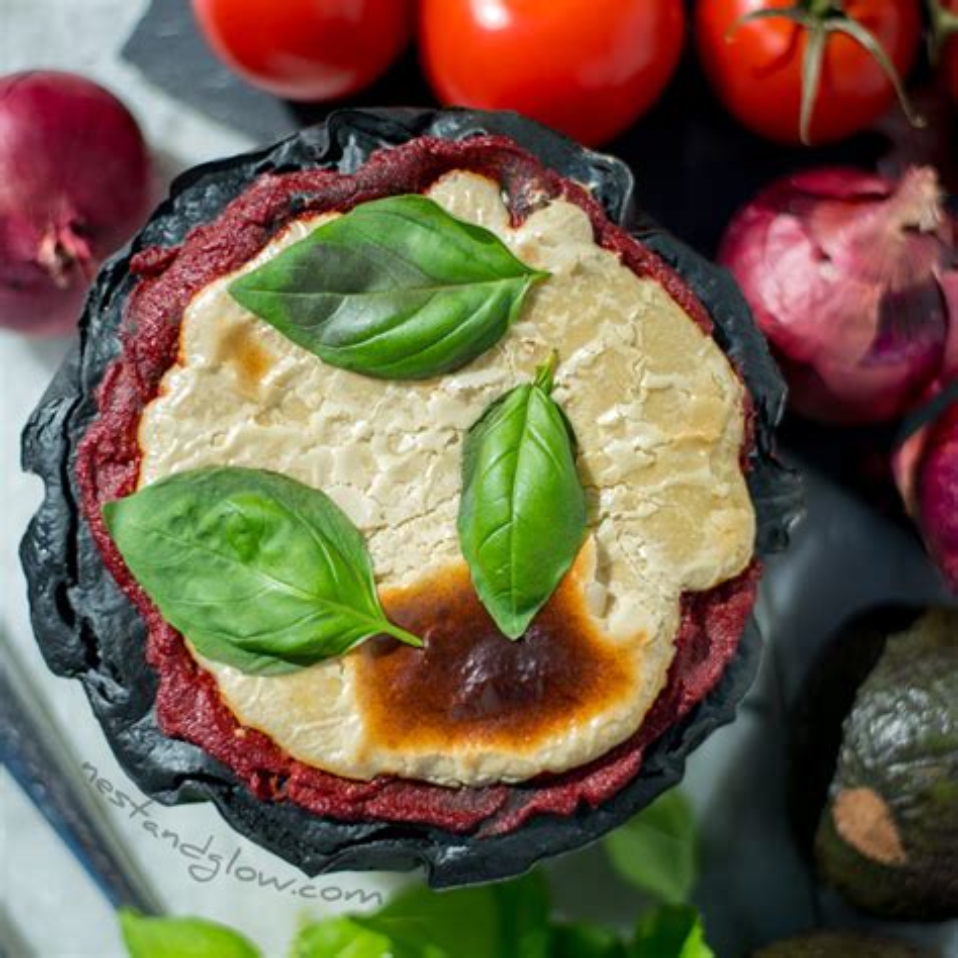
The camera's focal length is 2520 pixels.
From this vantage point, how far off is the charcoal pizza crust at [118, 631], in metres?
around 0.660m
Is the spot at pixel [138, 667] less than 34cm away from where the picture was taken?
nope
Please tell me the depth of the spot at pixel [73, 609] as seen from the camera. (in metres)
around 0.667m
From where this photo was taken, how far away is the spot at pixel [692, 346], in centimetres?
around 67.2cm
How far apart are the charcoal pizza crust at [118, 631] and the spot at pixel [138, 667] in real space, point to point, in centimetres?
around 1.1cm
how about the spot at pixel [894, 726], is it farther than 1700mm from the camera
nope
